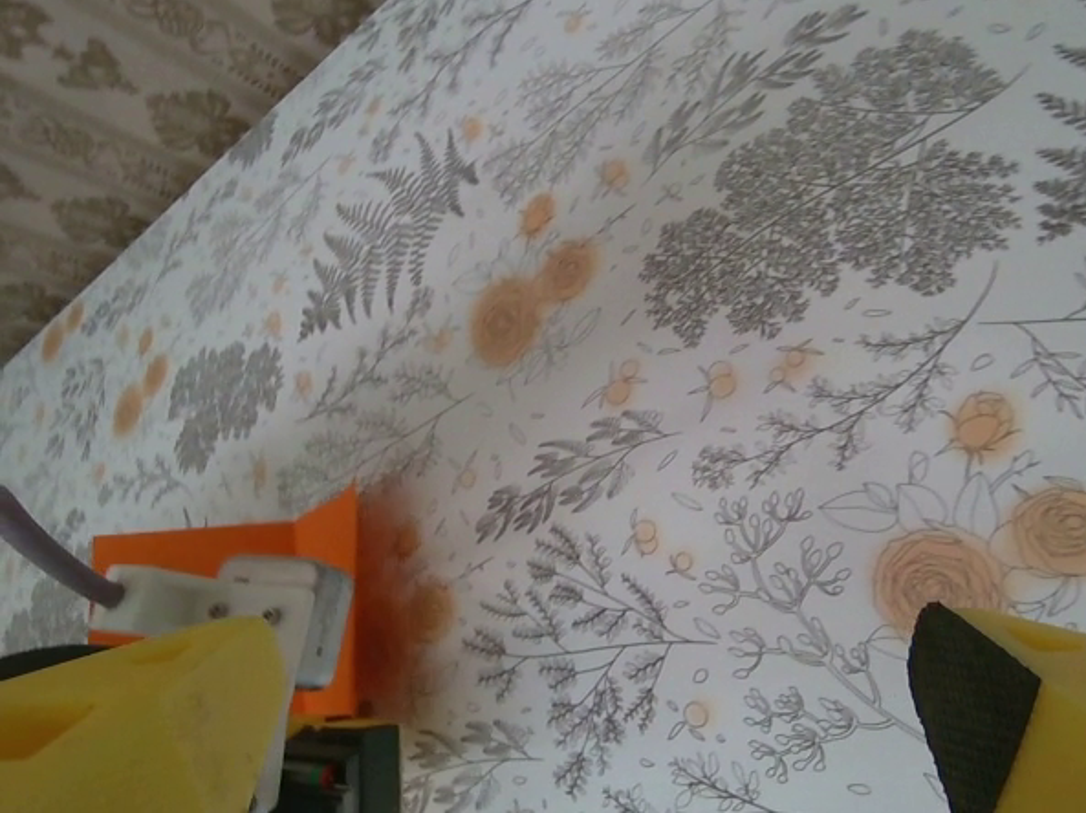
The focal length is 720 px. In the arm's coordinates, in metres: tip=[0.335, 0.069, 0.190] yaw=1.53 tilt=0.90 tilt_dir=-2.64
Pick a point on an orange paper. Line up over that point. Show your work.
Orange paper: pixel (323, 537)
Going straight down, the gripper lands at: (890, 609)
Error right in the image ~ -0.223 m
Error up in the image ~ 0.033 m
Image right, in the arm's axes = (cos(yaw), sin(yaw)) = (cos(1.53), sin(1.53)) = (0.041, 0.999)
Image up, in the arm's axes = (-sin(yaw), cos(yaw)) = (-0.999, 0.041)
Move = error right * image right + error up * image up = -0.223 * (0.041, 0.999) + 0.033 * (-0.999, 0.041) = (-0.042, -0.221) m
New position = tip + move = (0.335, 0.069) + (-0.042, -0.221) = (0.293, -0.152) m
Distance to move = sqrt((-0.042)**2 + (-0.221)**2) = 0.225 m
Lined up already (within 0.02 m)? 0.225 >= 0.02, so no
